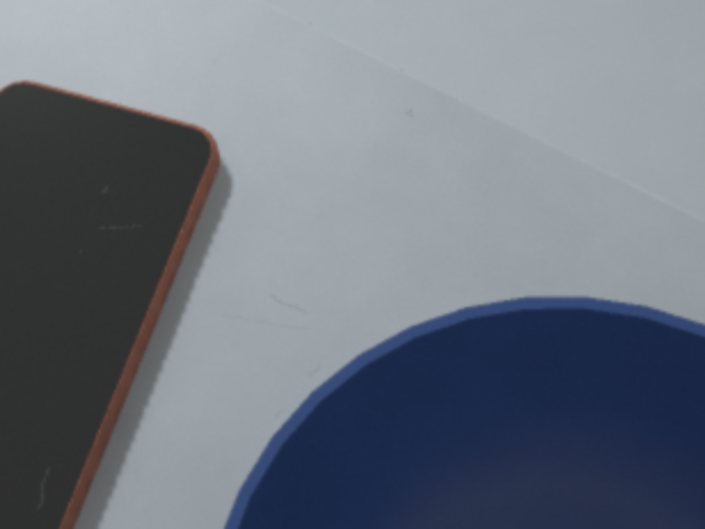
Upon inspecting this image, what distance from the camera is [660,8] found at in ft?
4.514

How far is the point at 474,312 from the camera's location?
0.952 ft

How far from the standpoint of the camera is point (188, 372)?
1.156ft

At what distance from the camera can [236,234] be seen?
0.370m

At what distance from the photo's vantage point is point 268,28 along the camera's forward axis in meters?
0.400

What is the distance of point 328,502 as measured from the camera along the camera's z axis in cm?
30.7

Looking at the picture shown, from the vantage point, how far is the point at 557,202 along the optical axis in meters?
0.373
